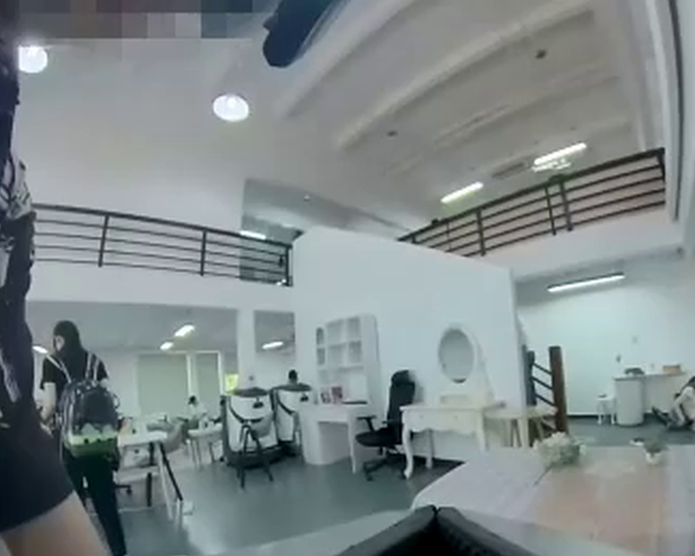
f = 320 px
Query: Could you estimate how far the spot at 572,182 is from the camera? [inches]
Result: Approx. 158.5 inches
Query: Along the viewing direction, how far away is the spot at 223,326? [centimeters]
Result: Approx. 637.5 centimeters
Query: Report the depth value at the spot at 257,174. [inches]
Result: Approx. 248.9 inches
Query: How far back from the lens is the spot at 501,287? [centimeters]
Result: Approx. 287.8 centimeters
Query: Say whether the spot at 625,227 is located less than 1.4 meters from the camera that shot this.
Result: No
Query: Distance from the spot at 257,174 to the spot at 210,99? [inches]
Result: Approx. 67.4 inches
